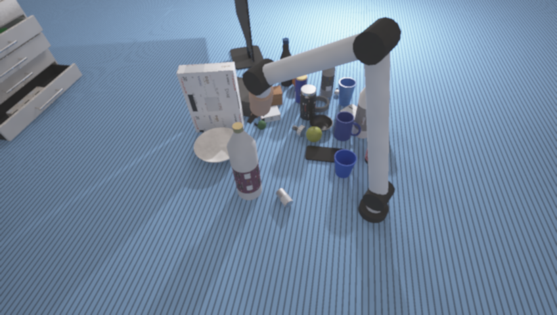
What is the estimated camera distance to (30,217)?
1025mm

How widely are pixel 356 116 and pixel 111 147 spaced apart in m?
1.009

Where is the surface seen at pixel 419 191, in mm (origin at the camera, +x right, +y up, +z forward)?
(491, -118, 1034)

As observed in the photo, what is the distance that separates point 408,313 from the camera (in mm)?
784

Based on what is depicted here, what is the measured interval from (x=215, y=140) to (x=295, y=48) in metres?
0.814

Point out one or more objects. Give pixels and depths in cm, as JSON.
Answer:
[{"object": "cup", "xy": [345, 160], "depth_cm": 109.1}, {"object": "monitor", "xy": [242, 52], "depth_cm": 168.1}, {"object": "battery", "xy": [284, 197], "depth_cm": 100.0}]

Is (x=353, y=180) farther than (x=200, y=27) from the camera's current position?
No

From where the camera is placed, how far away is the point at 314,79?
1498 millimetres

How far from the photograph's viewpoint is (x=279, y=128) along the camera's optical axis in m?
1.273

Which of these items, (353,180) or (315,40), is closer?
(353,180)

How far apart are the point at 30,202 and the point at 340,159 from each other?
1129 mm

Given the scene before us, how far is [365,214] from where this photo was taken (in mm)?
946

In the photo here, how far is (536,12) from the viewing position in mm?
1893

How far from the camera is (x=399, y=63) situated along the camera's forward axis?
1.567 metres

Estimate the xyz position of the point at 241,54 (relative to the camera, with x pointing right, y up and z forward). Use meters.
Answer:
(-0.208, 0.577, 1.667)

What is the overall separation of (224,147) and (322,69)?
633mm

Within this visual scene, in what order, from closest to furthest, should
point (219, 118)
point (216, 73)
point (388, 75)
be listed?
1. point (388, 75)
2. point (216, 73)
3. point (219, 118)

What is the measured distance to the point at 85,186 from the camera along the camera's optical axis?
43.56 inches
